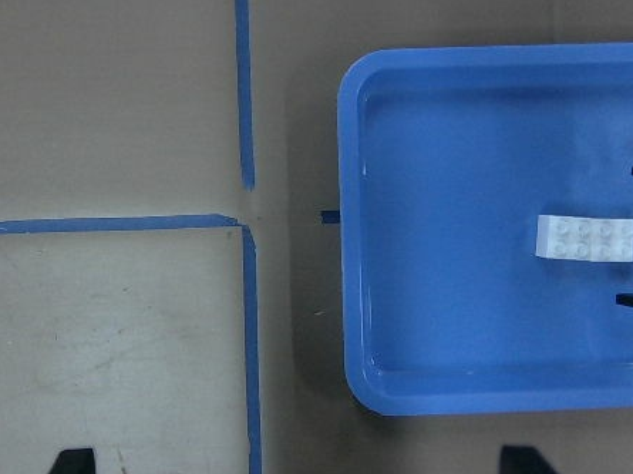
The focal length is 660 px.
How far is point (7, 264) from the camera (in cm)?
50.7
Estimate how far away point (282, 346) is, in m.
0.51
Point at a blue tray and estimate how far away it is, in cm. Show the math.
Pixel: (465, 143)
Edges: (518, 48), (529, 409)
Size in pixels = √((529 - 518)² + (409 - 48)²) = 361 px
Physical size ≈ 26.2 cm
Depth = focal length · physical size / size in pixels = 660 · 26.2 / 361 = 47.9 cm
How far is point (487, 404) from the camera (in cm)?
48.2
